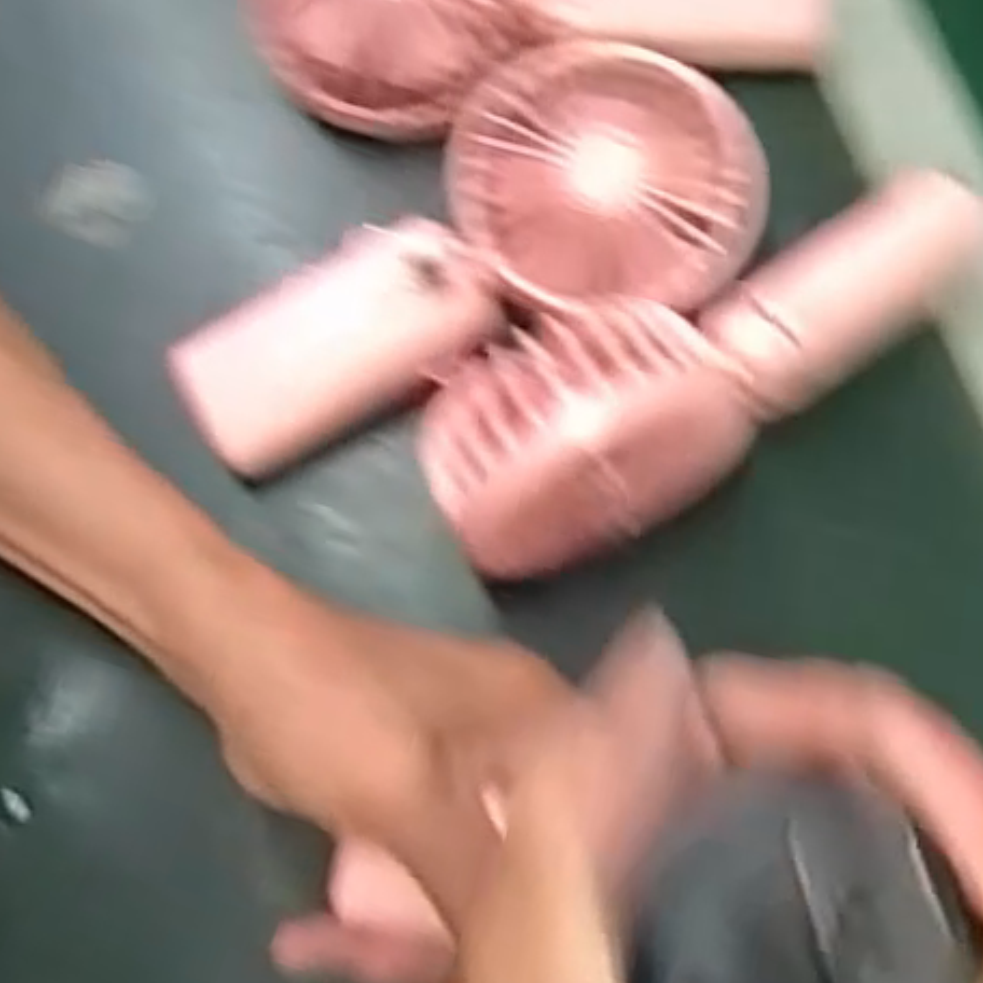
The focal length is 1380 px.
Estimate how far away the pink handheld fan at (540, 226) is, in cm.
44.0
